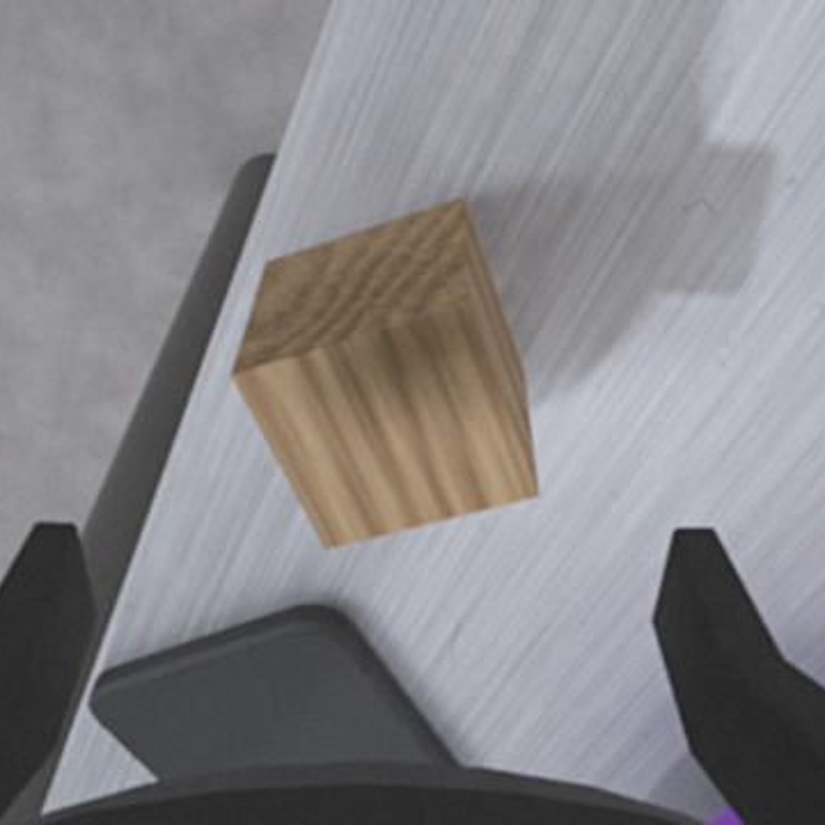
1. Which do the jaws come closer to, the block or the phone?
the block
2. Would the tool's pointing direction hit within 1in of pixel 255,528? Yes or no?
no
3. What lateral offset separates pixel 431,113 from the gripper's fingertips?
right: 0.3in
